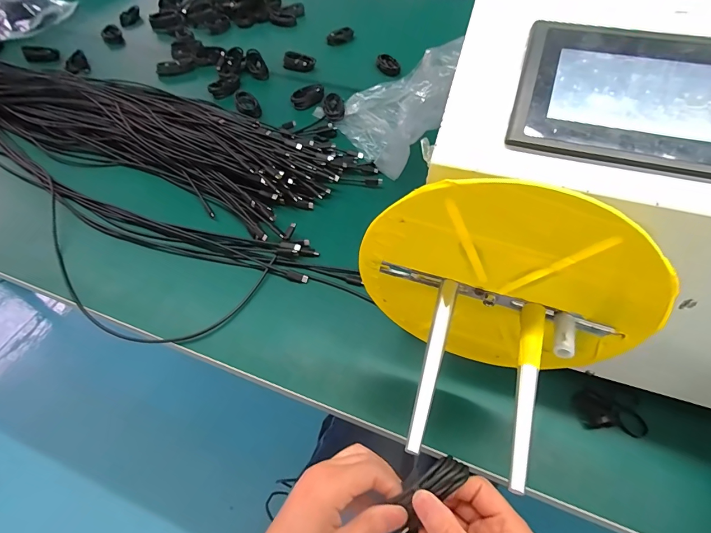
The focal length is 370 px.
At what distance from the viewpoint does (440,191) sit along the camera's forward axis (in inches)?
8.47

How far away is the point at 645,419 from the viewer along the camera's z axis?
364mm

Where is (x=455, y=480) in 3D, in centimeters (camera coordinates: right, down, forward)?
(6.8, 14.6, 25.2)

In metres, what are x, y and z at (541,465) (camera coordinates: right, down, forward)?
(0.177, 0.189, 0.351)

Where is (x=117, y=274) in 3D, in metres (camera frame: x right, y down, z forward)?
(-0.303, 0.010, 0.470)

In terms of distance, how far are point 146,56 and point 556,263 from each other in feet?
3.445

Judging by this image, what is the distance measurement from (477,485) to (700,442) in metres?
0.264

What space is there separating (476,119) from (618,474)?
0.355m

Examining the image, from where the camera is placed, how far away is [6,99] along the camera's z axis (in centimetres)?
61.4

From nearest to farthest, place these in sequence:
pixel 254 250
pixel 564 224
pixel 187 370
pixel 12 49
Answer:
pixel 564 224, pixel 254 250, pixel 12 49, pixel 187 370

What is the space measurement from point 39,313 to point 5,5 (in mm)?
852

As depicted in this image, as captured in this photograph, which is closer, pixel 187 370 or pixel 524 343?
pixel 524 343

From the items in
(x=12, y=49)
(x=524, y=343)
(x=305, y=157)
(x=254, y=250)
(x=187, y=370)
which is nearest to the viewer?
(x=524, y=343)

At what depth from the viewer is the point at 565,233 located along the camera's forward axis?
0.209 m

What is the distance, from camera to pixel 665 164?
225 millimetres

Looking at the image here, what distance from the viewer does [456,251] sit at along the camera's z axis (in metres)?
0.246

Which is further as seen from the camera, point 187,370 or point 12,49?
point 187,370

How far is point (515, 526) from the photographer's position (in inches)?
9.18

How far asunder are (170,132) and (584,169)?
0.561 metres

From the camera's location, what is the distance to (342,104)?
68.9 cm

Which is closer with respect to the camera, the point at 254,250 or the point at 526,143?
the point at 526,143

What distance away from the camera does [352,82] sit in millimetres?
817

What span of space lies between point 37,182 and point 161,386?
3.881 ft
